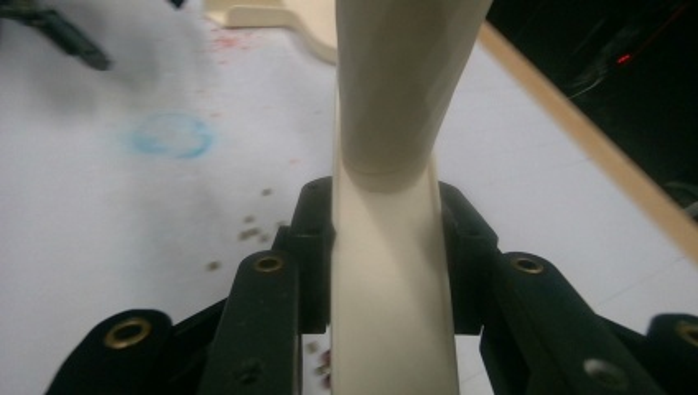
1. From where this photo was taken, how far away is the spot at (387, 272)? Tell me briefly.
The depth is 8.2 centimetres.
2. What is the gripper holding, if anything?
The gripper is holding a cream-colored piece with a flat strip and a rounded upright part.
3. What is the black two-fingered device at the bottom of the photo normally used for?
Gripping and picking up objects
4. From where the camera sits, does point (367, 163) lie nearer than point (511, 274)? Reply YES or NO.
NO
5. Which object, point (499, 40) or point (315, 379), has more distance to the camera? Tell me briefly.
Point (499, 40) lies farther out.
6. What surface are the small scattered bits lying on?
A white tabletop
